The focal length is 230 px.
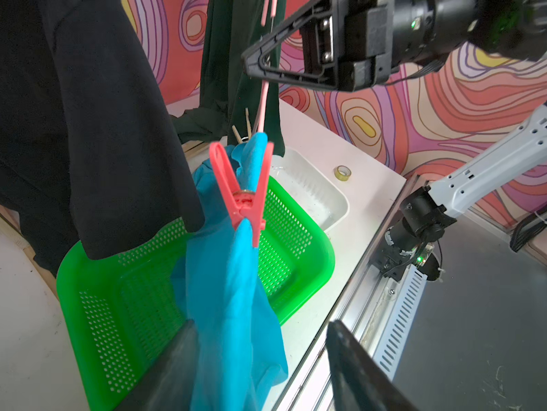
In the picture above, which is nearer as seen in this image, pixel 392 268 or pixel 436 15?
pixel 436 15

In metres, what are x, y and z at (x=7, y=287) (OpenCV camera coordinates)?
(-0.427, 0.123, 0.343)

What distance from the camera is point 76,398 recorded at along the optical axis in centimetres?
29.4

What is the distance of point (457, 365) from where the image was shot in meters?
0.436

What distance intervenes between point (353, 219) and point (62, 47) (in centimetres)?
58.0

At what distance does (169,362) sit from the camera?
70 millimetres

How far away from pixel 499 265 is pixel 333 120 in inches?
23.82

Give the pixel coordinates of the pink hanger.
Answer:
(263, 103)

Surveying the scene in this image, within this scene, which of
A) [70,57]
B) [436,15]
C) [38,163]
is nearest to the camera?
[70,57]

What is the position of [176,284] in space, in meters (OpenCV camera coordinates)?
(-0.167, 0.126, 0.386)

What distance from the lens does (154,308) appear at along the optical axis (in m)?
0.372

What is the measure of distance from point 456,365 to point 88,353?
582mm

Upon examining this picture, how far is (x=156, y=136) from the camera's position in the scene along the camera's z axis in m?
0.186

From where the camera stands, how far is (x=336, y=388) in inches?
3.40

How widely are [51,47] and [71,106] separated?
34mm

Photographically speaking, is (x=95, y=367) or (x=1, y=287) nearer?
(x=95, y=367)

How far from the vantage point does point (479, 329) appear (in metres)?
0.488

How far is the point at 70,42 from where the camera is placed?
12.9 cm
